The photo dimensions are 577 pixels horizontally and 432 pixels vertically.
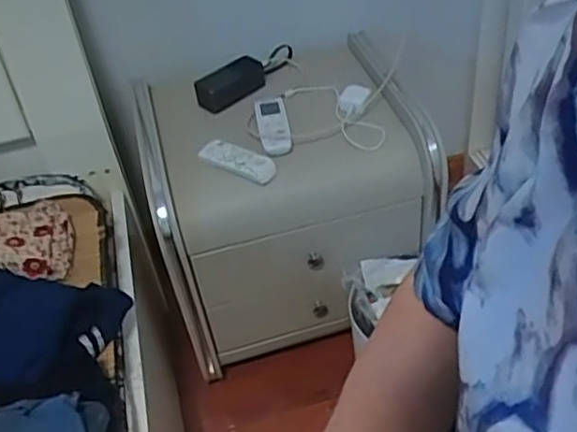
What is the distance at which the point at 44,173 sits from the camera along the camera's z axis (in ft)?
4.018

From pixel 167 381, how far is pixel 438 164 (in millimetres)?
691

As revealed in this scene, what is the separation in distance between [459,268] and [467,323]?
5.7 cm

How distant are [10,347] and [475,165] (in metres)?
1.164

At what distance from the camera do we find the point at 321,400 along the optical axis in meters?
1.227

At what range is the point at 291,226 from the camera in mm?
1093

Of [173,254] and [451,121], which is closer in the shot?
[173,254]

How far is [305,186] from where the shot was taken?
1.096 metres

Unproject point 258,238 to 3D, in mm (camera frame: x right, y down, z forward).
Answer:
(-51, 38, 1088)

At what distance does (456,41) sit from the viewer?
1.320m

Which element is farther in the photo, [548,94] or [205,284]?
[205,284]

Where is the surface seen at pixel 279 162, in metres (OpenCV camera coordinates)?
(-0.015, -0.090, 1.085)

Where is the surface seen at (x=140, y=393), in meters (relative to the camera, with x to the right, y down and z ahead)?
(-0.203, 0.243, 0.893)

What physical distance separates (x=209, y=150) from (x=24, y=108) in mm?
406

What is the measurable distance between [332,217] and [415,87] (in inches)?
12.89

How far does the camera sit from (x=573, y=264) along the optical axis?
27.0 cm

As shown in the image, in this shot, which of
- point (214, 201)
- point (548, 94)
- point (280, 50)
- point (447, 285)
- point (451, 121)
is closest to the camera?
point (548, 94)

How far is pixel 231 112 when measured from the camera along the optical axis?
1.231 m

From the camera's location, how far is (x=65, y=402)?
0.762m

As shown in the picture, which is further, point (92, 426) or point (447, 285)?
point (92, 426)

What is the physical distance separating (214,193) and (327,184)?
194 millimetres

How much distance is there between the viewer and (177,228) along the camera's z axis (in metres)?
1.071

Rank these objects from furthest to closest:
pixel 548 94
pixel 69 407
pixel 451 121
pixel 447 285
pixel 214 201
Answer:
1. pixel 451 121
2. pixel 214 201
3. pixel 69 407
4. pixel 447 285
5. pixel 548 94
